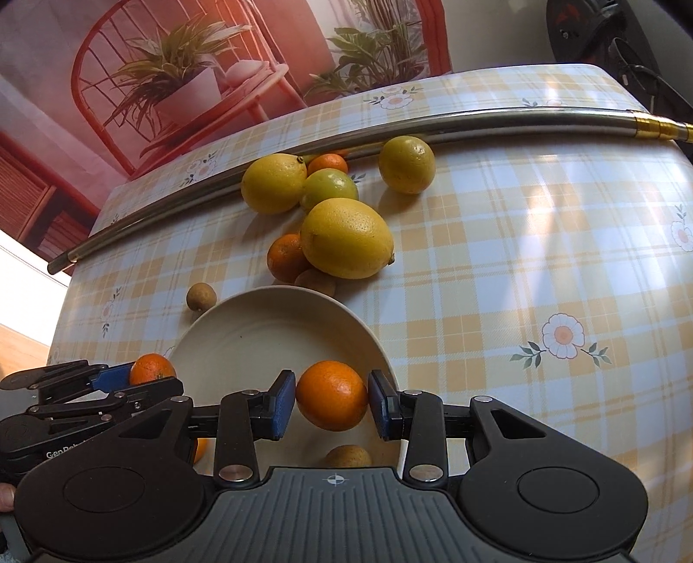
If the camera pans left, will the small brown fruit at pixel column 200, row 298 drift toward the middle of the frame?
yes
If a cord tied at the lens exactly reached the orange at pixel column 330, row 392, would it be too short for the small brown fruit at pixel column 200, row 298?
yes
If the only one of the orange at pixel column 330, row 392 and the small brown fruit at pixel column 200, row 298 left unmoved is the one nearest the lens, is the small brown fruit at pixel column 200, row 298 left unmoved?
no
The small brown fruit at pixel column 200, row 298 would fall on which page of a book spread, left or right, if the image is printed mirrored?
right
